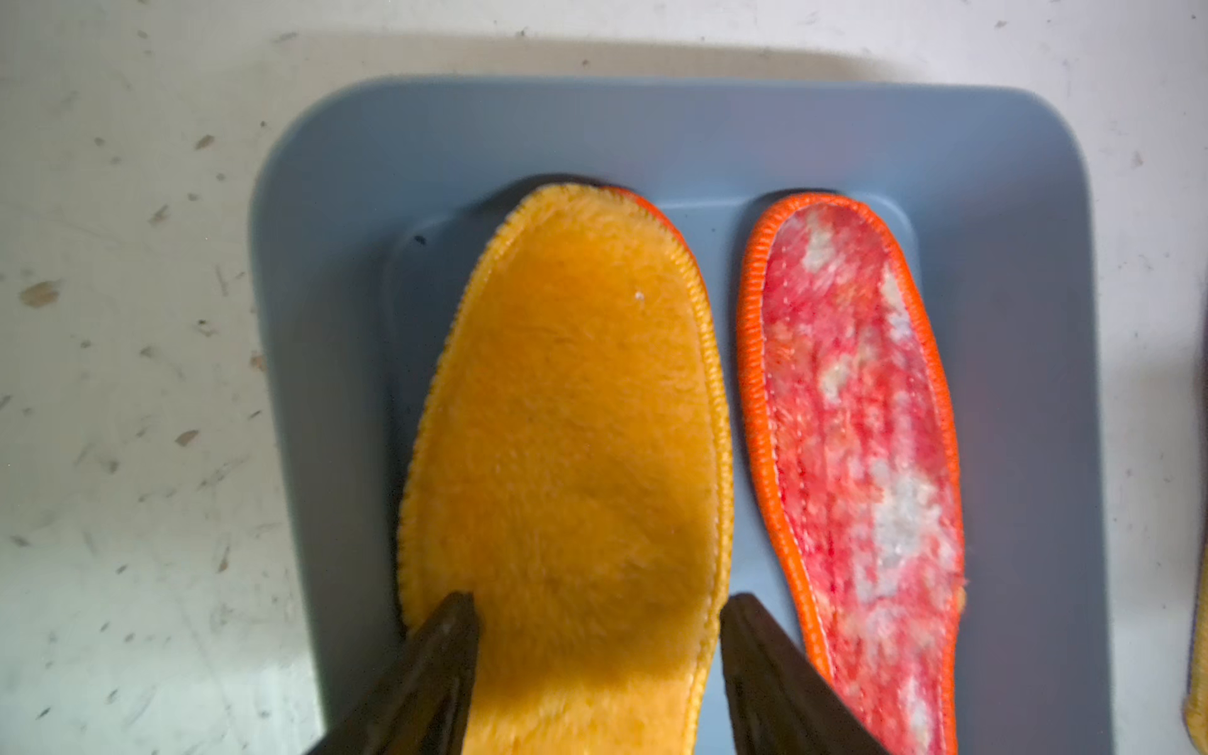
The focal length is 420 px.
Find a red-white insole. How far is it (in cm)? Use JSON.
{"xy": [855, 424], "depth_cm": 12.3}
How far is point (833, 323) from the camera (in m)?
0.122
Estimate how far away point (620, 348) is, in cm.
10.6
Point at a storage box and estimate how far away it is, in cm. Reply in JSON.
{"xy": [1020, 326], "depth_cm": 11.5}
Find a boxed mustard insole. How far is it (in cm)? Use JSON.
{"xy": [569, 424], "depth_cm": 10.3}
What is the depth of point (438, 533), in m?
0.095
